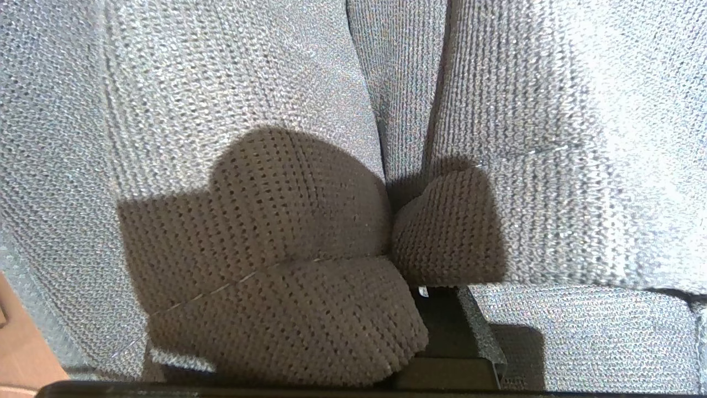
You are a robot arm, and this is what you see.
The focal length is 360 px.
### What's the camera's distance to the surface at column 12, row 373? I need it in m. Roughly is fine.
0.60m

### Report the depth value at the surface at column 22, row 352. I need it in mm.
601mm

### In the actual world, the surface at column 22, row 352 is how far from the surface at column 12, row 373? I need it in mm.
40mm

